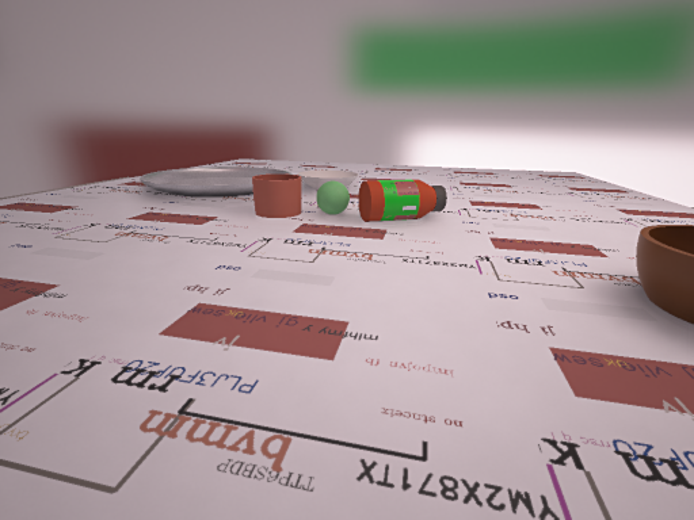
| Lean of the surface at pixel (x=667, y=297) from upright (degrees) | 26 |
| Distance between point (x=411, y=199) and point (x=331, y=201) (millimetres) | 90 |
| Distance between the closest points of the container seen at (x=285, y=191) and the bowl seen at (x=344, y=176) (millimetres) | 104 |
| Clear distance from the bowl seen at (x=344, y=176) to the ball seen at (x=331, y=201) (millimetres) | 109 |
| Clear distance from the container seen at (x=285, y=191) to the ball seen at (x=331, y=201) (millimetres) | 18 |
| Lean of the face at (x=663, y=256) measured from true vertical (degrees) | 3 |
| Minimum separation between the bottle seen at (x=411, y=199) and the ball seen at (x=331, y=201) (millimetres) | 12 |
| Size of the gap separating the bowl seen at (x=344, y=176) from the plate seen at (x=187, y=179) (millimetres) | 10 |
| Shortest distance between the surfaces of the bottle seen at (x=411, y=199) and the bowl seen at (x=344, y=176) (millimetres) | 143 |
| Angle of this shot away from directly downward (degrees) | 69 |
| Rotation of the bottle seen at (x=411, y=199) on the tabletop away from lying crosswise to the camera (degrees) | 16 |
